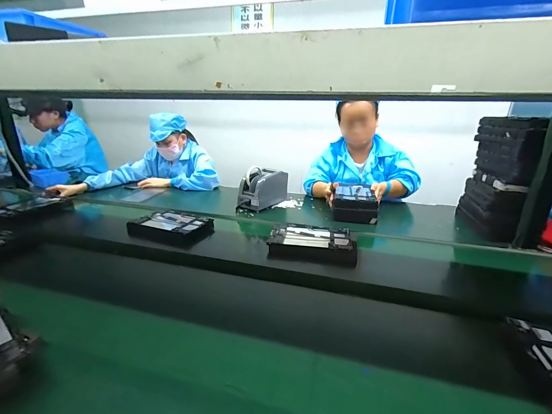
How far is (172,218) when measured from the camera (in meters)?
1.01

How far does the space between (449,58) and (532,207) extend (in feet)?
2.70

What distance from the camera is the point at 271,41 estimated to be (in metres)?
0.25

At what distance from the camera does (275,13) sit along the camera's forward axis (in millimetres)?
1984

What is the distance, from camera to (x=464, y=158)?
1.45m

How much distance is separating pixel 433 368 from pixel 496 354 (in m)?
0.10

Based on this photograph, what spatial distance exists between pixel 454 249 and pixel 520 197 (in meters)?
0.35

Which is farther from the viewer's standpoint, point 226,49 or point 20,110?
point 20,110

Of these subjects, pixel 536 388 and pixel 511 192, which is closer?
pixel 536 388

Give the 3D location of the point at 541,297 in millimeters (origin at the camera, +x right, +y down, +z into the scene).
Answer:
(922, 316, 1001)

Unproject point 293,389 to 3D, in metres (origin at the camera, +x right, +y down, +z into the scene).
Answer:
(0.027, 0.277, 0.437)

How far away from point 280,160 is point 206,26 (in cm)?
100.9

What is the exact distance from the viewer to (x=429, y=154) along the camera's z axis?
1.56 metres

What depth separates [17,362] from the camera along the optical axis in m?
0.40

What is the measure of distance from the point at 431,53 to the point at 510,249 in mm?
879

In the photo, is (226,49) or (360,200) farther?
(360,200)

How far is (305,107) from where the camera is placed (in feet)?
6.79

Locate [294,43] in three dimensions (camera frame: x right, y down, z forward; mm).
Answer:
(16, -140, 247)

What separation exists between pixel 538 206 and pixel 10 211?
175.5 centimetres

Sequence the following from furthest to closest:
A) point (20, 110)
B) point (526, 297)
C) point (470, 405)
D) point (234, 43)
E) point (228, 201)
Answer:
point (20, 110), point (228, 201), point (526, 297), point (470, 405), point (234, 43)

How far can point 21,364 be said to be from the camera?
1.323 feet

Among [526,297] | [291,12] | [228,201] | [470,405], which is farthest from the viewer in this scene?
[291,12]

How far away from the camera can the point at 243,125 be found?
2.07 meters
